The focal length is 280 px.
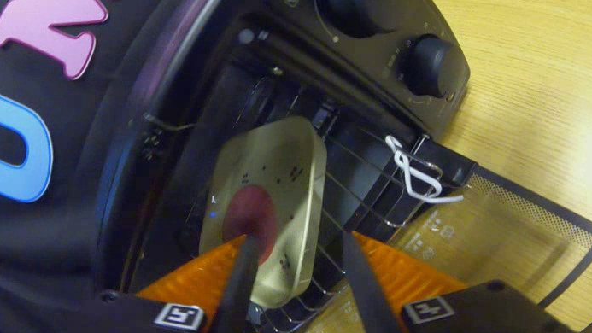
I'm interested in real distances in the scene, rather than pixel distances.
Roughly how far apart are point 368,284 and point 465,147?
0.491ft

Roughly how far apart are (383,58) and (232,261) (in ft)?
0.422

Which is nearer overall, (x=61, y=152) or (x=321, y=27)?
(x=321, y=27)

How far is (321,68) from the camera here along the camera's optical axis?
0.358 feet

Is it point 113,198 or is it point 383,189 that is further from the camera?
point 383,189

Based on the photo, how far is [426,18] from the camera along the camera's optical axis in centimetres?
11.8

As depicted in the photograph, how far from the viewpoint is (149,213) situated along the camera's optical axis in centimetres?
10.8

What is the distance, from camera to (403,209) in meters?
0.175

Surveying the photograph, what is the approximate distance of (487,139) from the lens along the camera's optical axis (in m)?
0.172

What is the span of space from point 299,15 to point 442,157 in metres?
0.136

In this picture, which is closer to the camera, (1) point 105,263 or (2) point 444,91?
(1) point 105,263

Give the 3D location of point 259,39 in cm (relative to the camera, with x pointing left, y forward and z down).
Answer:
(1.3, 8.8, -5.1)

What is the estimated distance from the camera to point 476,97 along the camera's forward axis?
0.604 feet

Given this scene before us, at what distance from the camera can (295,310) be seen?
204mm

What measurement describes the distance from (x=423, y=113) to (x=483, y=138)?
0.214 ft

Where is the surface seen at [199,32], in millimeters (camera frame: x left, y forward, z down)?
(31, 76, -48)

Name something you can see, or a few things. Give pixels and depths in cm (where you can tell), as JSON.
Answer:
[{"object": "black toaster oven", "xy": [269, 64], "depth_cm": 10.0}, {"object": "open door glass", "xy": [491, 235]}]

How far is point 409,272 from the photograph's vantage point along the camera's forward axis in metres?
0.099
